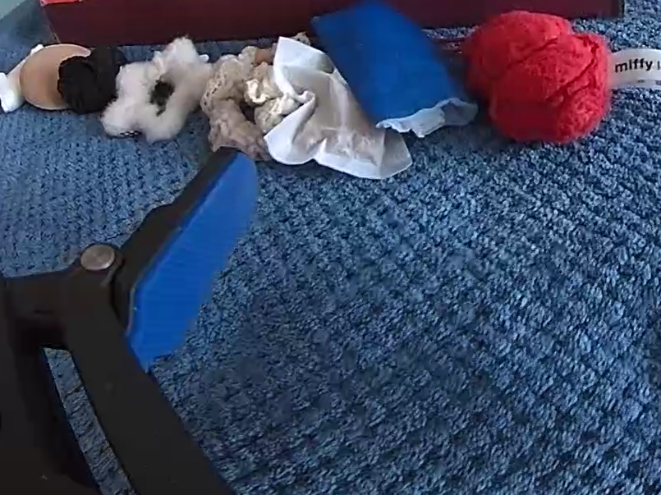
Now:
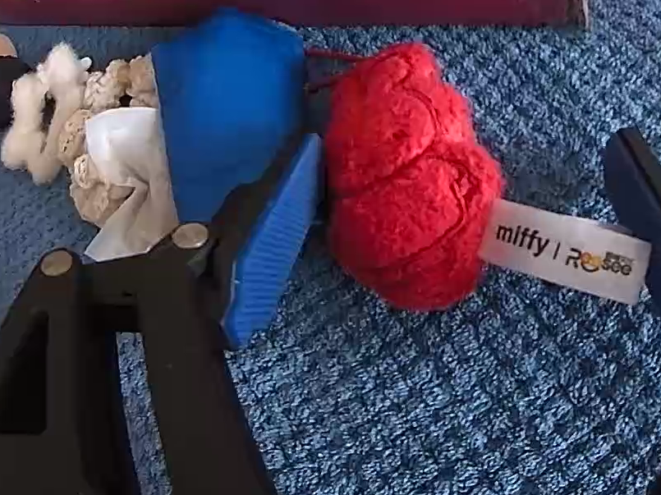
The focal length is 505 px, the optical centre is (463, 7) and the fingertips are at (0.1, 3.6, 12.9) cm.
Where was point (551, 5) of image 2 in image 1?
out of view
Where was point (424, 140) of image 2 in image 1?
[556, 32]
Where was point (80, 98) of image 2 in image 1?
[212, 72]
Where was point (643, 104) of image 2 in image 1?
out of view
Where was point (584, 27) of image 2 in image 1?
[621, 15]
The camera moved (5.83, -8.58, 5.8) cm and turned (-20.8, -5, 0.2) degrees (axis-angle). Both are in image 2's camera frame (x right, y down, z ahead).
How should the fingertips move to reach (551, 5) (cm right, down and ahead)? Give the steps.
Same point in image 1: out of view, so can't triangulate
Depth: about 14.7 cm
Right of the camera = (x - centre x) * depth / focal length = (551 - 463) * 14.7 / 505 = 2.6 cm
Down from the camera = (y - centre y) * depth / focal length = (5 - 7) * 14.7 / 505 = -0.1 cm
Offset = (right, down, depth) - fingertips = (2.6, -0.1, 14.7) - (0.1, 3.6, 12.9) = (2.5, -3.7, 1.8) cm
If I closed now, would that point be between the fingertips? no
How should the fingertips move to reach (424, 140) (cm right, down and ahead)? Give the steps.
Same point in image 1: (556, 32)
Lens distortion: small
Without the rotation = (556, 32) rotated by (20.8, 5, -0.2) degrees = (609, -159)
Shift in y = -159 - 140 = -299 px
Pixels from centre = -159 - 7 = -166 px
Depth = (focal length * move down - pixels from centre * move ahead) / shift = (505 * (-8.58) - (-166) * 5.8) / (-299) = (-4332.9 - (-962.8)) / (-299) = -3370.1 / (-299) = 11.3 cm
Right of the camera = (x - centre x) * depth / focal length = (424 - 463) * 11.3 / 505 = -0.9 cm
Down from the camera = (y - centre y) * depth / focal length = (140 - 7) * 11.3 / 505 = 3.0 cm
Offset = (right, down, depth) - fingertips = (-0.9, 3.0, 11.3) - (0.1, 3.6, 12.9) = (-1.0, -0.6, -1.6) cm
If I closed now, would that point be between the fingertips? yes
